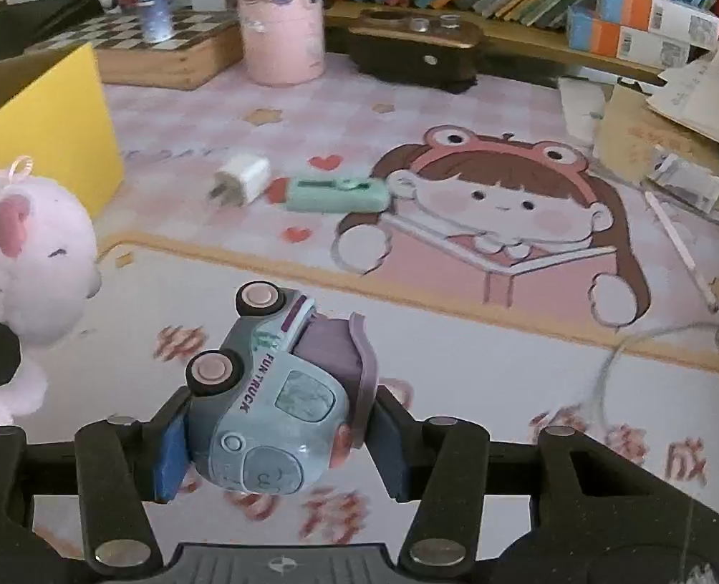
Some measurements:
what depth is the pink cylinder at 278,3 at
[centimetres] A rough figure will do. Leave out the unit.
45
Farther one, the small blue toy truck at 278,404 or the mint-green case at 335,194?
mint-green case
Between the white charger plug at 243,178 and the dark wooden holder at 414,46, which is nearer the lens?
white charger plug
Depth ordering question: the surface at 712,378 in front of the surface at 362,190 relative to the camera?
Yes.
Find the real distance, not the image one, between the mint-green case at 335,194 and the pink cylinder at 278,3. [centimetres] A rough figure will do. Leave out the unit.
24
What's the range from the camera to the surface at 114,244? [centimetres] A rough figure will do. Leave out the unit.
33
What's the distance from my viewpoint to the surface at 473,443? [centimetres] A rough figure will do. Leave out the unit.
9
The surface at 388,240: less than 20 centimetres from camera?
No.
